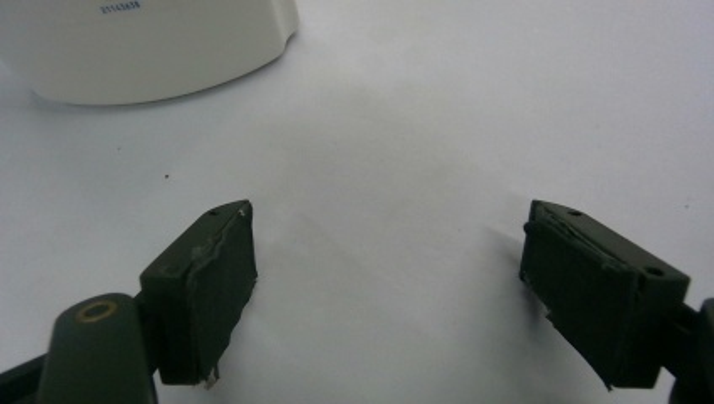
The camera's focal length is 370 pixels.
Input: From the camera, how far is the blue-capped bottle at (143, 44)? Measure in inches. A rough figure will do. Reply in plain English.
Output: Relative to the camera, the blue-capped bottle at (143, 44) sits at a depth of 4 in.
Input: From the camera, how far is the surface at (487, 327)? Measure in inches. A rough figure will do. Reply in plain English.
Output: Relative to the camera, the surface at (487, 327) sits at a depth of 4 in.
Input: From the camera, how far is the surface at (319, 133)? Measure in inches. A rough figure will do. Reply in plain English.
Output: Relative to the camera, the surface at (319, 133) sits at a depth of 5 in.
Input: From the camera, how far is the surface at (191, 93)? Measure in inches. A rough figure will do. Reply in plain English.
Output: Relative to the camera, the surface at (191, 93) sits at a depth of 5 in.
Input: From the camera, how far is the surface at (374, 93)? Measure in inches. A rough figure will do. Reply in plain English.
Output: Relative to the camera, the surface at (374, 93) sits at a depth of 5 in.
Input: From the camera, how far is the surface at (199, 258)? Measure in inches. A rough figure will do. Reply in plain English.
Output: Relative to the camera, the surface at (199, 258) sits at a depth of 3 in.
